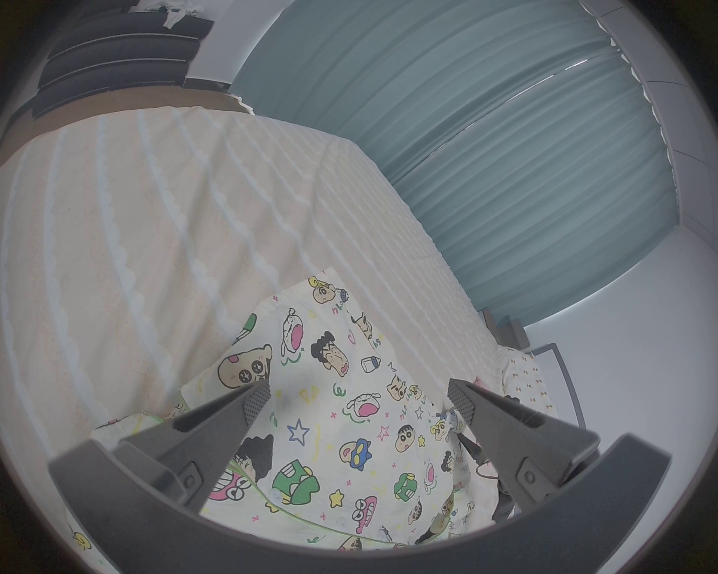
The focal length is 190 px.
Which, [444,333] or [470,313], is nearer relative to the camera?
[444,333]

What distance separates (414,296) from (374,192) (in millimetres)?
447

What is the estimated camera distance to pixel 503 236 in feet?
3.638

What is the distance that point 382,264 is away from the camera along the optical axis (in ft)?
1.524

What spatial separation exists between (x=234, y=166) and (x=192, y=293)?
9.24 inches

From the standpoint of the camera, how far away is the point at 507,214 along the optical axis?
1028 millimetres

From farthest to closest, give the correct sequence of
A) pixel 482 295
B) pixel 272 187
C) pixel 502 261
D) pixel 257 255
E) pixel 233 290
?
pixel 482 295 > pixel 502 261 > pixel 272 187 > pixel 257 255 > pixel 233 290

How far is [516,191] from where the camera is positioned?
92.9 centimetres

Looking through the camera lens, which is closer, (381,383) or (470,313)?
(381,383)

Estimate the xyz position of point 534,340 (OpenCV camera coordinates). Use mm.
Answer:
(1537, 456, 1301)

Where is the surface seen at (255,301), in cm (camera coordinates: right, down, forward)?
(-11.2, 1.4, 19.7)

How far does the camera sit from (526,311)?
133.8 cm

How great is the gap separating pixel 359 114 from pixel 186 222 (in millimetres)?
1340

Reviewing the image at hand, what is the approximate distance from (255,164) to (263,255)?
0.208 m

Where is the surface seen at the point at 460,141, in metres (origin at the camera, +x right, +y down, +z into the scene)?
(0.609, -0.874, 0.905)

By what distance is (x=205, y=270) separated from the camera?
167 millimetres

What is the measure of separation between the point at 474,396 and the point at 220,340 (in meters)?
0.196

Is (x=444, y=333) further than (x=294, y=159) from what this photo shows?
Yes

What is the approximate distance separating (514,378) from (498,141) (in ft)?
4.705

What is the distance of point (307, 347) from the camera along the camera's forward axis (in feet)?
0.713

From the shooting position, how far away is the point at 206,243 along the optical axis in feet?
0.586

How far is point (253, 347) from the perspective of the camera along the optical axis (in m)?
0.164

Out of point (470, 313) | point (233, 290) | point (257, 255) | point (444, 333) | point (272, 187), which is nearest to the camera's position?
point (233, 290)
